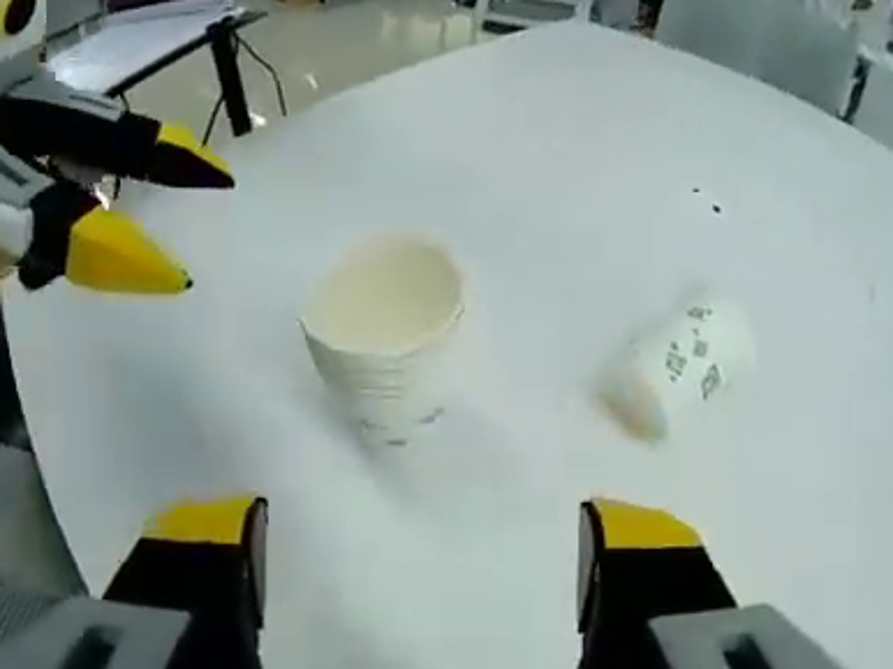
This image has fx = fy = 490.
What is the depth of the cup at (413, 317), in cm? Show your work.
True span ≈ 7.3 cm
Edges: (328, 382), (461, 282)
Apparent span = √((461 - 328)² + (382 - 282)²) = 166 px
Distance = focal length · true span / apparent span = 490 · 7.3 / 166 = 21.5 cm
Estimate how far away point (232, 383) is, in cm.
30.7
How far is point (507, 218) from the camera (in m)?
0.430
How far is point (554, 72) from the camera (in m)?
0.722
